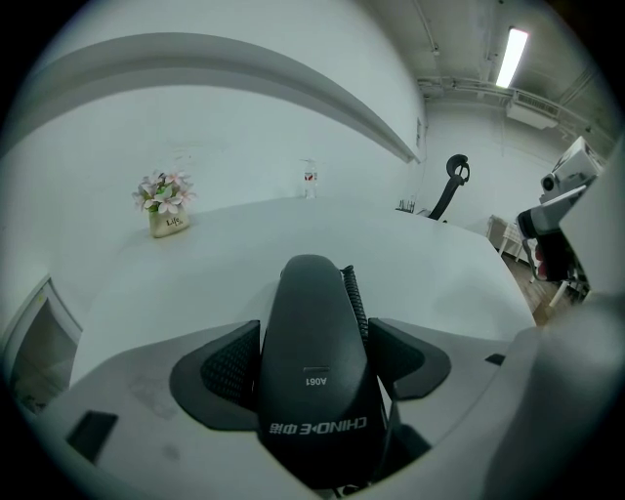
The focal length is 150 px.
### depth from camera for point (186,277)
A rough figure will do.
Approx. 18 centimetres

### Based on this photo, what's the distance between the small bottle at (309,180) and the handset at (313,361)? A rough figure will do.
Approx. 82 centimetres

### Roughly how much farther back than the handset at (313,361) is the small bottle at (309,180)? A rough figure will do.
Approx. 69 centimetres

